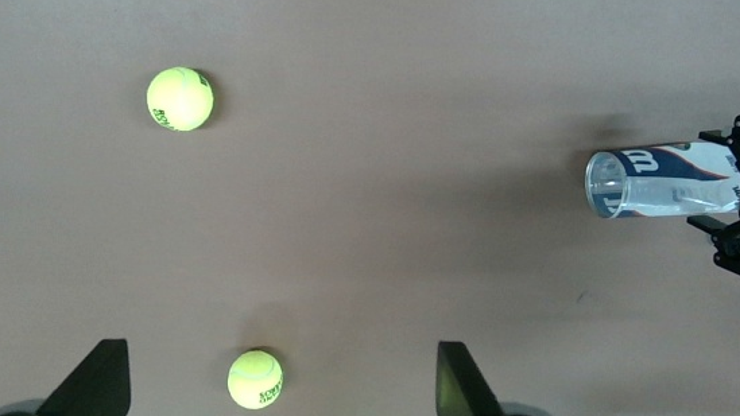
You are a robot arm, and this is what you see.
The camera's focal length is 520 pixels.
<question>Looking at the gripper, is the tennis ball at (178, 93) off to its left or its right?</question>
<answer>left</answer>
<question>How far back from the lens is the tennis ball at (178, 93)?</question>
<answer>around 53.4 cm</answer>
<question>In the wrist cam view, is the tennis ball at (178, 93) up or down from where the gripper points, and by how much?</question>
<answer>up 11.2 cm</answer>
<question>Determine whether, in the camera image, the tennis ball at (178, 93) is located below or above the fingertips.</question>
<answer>above</answer>
